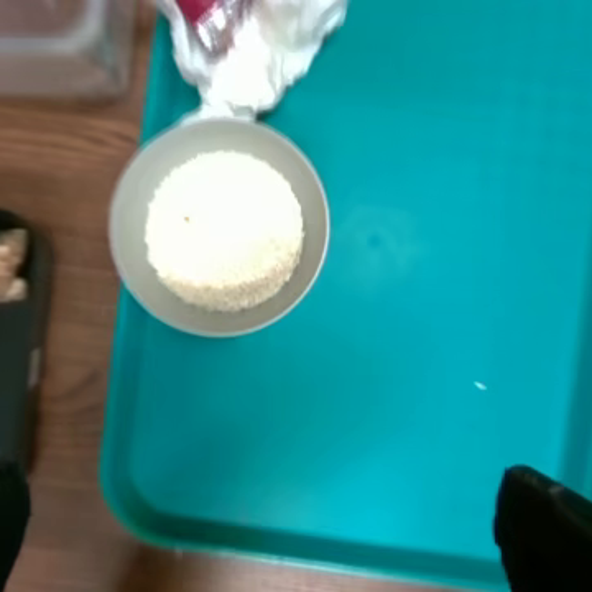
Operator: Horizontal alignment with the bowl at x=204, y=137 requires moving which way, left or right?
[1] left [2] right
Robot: [1] left
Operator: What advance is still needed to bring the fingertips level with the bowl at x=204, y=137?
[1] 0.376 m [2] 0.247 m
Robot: [2] 0.247 m
